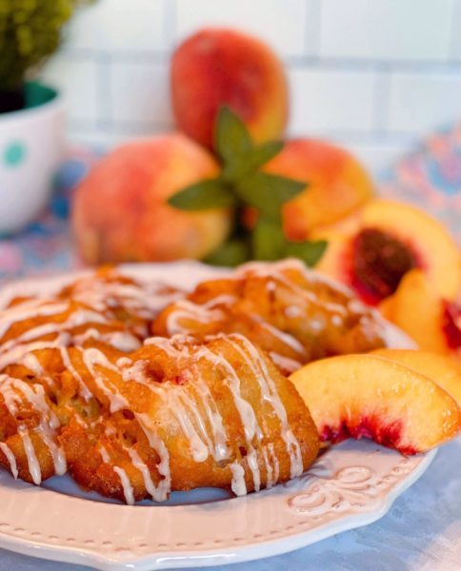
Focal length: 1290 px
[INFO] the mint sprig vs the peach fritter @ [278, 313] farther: The mint sprig.
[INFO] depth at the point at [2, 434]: 45.5 centimetres.
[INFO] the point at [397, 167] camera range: 71.8 centimetres.
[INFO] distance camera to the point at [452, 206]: 70.2 centimetres.
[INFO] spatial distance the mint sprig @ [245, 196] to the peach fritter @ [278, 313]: 14.0 centimetres.
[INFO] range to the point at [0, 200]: 64.5 centimetres.
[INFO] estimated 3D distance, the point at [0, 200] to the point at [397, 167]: 22.2 centimetres.
